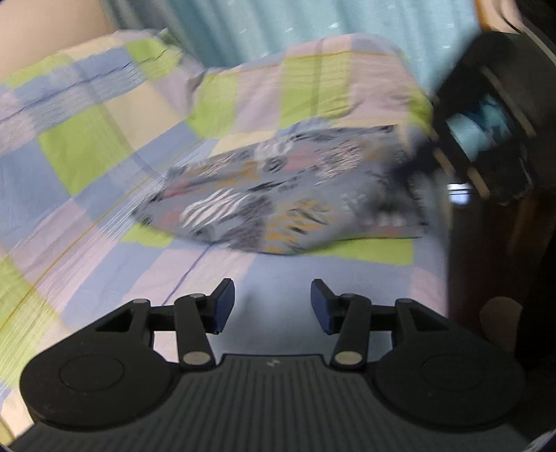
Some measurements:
The camera sees the spot at (225, 341) at a depth of 17.5 centimeters.
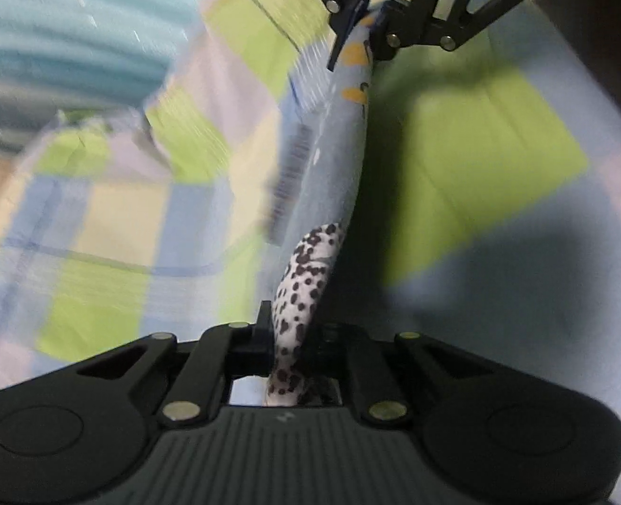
The camera sees the spot at (463, 318) at a depth of 15.6 centimeters.
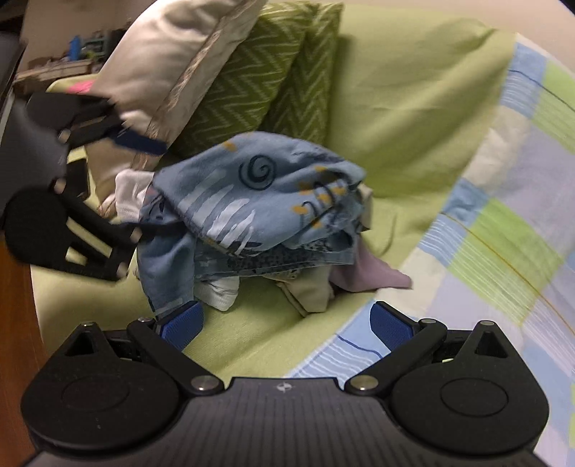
The camera sees the spot at (212, 138) at a depth of 40.8 centimeters.
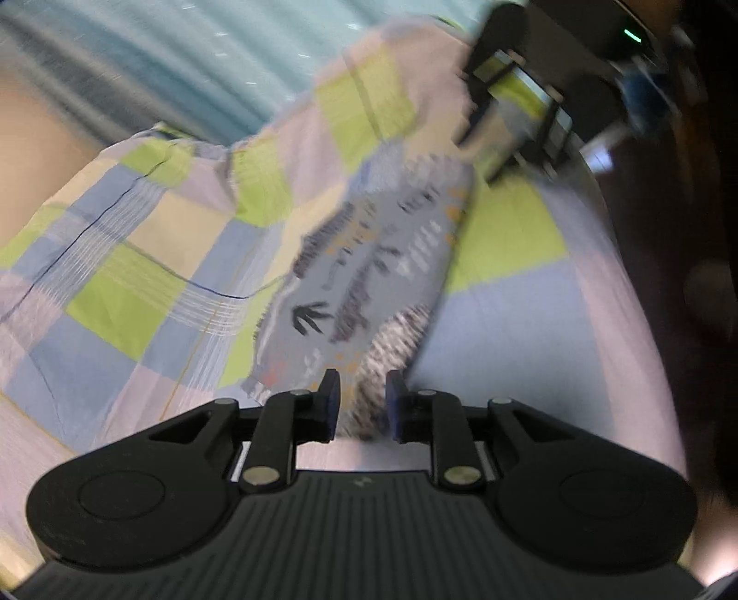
The camera sees the spot at (495, 354) at a depth of 18.0 centimeters.
